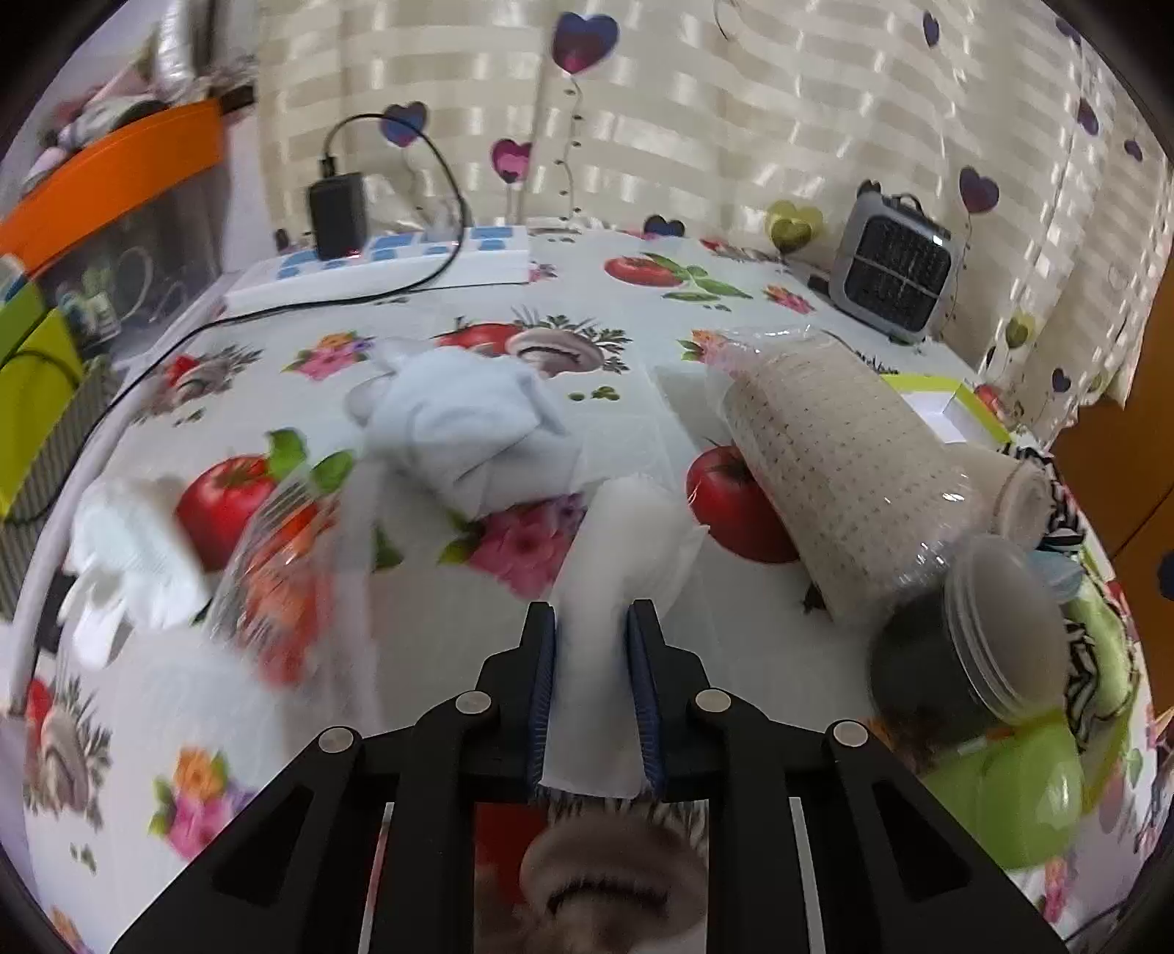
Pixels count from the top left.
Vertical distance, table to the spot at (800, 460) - 0.042 metres.
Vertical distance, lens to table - 0.142 metres.
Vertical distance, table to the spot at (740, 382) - 0.044 metres.
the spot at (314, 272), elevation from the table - 0.023 metres.
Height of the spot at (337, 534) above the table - 0.032 metres.
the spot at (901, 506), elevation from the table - 0.058 metres.
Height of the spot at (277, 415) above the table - 0.000 metres.
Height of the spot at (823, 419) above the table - 0.056 metres.
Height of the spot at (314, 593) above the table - 0.026 metres.
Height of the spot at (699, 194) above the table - 0.059 metres.
